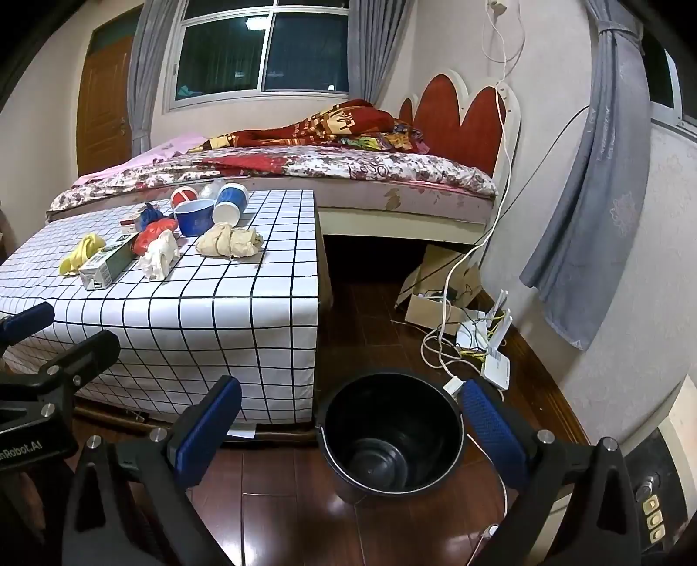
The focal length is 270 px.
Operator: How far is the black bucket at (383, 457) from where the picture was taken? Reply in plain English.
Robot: The z-distance from the camera to the black bucket at (383, 457) is 54.2cm.
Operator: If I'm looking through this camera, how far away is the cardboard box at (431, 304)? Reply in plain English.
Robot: The scene depth at the cardboard box at (431, 304) is 89.9cm.
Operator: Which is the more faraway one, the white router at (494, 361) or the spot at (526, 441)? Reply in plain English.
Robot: Between the spot at (526, 441) and the white router at (494, 361), the one that lies farther from the camera is the white router at (494, 361).
